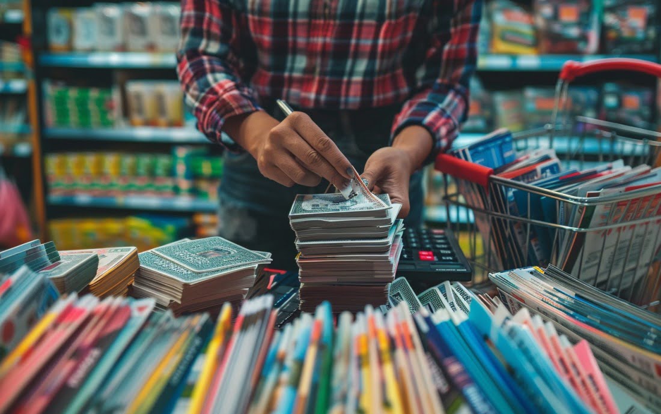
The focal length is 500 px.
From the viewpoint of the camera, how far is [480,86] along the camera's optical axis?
260cm

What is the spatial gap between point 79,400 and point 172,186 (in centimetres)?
270

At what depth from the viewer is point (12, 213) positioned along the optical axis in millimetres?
3082

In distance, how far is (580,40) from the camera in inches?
93.1

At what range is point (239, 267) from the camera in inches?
28.5

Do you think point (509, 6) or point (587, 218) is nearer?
point (587, 218)

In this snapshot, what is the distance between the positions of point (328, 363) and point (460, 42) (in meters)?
1.00

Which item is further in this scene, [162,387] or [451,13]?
[451,13]

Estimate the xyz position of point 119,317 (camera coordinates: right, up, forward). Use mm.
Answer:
(-211, -111, 501)

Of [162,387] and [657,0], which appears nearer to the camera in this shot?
[162,387]

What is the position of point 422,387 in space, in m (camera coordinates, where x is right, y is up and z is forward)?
(0.08, -0.15, 0.42)

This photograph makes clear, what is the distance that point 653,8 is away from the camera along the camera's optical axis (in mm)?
2271

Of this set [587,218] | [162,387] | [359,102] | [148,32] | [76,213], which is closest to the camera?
[162,387]

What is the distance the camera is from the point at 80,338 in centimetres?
46

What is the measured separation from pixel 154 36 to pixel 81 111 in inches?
26.0

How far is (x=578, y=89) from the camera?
2475 mm

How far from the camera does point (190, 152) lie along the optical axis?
2902mm

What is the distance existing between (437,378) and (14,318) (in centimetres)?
40

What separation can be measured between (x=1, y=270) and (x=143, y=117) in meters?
2.45

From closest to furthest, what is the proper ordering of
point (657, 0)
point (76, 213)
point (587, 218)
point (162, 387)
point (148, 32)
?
1. point (162, 387)
2. point (587, 218)
3. point (657, 0)
4. point (148, 32)
5. point (76, 213)

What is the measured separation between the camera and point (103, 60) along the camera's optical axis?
2.80 metres

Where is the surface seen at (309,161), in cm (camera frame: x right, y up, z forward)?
(-3, 7, 81)

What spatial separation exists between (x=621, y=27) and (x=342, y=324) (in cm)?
245
